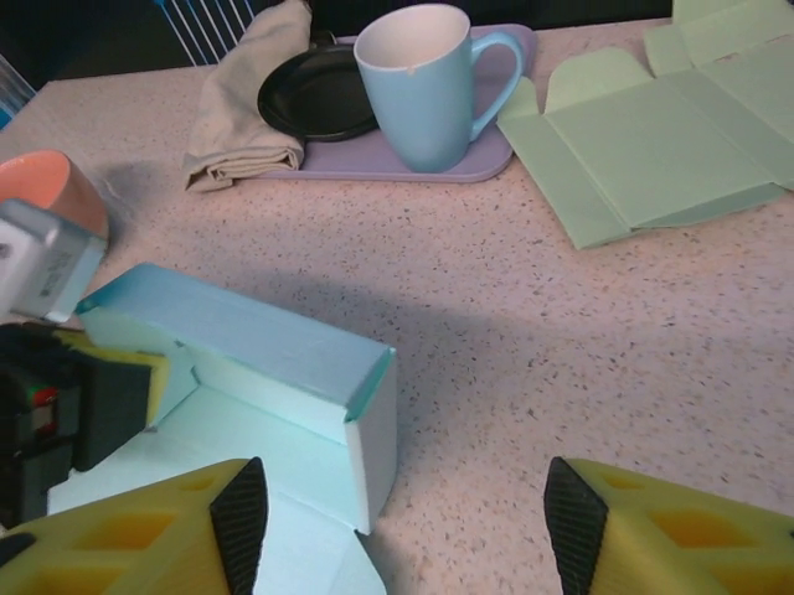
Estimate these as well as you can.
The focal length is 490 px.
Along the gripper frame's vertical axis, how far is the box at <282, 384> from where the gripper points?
1.8 inches down.
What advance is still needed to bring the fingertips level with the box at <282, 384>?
Roughly 3.7 inches.
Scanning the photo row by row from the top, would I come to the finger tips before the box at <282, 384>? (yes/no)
No.
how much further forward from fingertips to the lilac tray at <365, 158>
Roughly 15.0 inches.
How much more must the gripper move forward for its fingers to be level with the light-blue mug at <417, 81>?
Roughly 11.4 inches.
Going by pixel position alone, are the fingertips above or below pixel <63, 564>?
Above.
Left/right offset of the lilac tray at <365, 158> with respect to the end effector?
1.3 inches to the left.
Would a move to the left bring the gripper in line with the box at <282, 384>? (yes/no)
Yes.
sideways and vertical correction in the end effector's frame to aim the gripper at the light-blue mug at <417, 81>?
0.4 inches to the right, then 2.4 inches up.
